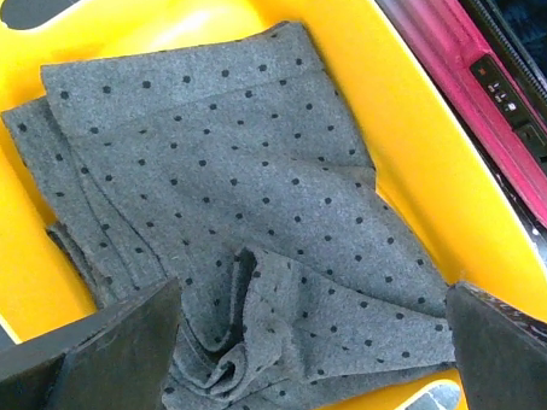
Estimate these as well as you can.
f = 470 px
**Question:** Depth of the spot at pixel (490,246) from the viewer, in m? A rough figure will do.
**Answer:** Close to 0.24 meters.

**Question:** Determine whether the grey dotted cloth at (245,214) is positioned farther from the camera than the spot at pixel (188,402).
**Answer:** yes

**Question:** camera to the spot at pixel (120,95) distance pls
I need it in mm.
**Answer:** About 266 millimeters.

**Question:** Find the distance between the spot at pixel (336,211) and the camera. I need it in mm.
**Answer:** It's about 275 millimeters away.

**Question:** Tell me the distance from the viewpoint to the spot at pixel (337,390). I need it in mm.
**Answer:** It's roughly 288 millimeters from the lens.

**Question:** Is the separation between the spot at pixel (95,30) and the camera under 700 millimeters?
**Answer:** yes

